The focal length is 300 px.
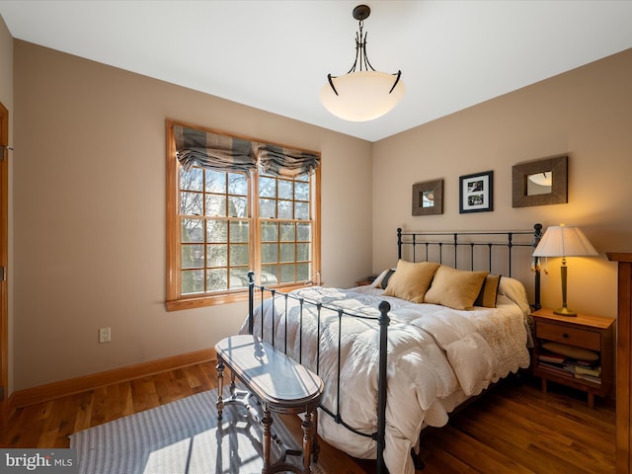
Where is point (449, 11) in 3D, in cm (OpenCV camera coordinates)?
(85, -144, 191)

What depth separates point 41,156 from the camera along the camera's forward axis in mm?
2279

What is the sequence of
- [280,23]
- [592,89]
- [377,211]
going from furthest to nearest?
[377,211] → [592,89] → [280,23]

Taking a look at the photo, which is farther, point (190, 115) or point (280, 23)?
point (190, 115)

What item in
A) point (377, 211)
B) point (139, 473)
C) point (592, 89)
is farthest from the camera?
point (377, 211)

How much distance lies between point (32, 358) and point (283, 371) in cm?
205

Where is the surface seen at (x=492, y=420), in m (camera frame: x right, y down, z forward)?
(1.21, 1.25, 2.05)

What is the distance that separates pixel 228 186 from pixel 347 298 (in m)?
1.71

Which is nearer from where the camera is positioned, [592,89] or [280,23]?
[280,23]

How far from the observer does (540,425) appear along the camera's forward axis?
1.99m

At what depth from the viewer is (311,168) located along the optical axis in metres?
3.71

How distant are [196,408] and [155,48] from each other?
2.71 metres

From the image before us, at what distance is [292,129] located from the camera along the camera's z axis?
3.62 metres

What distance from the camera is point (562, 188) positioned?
2611 millimetres

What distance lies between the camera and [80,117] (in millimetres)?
2424

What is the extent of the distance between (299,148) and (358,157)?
1.02 metres

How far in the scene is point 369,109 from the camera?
1.81 meters

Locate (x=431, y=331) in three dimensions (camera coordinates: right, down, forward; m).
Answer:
(0.71, 0.58, 1.84)

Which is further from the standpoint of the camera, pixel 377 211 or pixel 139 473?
pixel 377 211

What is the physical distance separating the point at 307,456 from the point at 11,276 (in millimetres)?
2383

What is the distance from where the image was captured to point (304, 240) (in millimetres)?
3801

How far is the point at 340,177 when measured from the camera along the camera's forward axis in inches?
160

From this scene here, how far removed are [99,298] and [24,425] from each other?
0.90 m
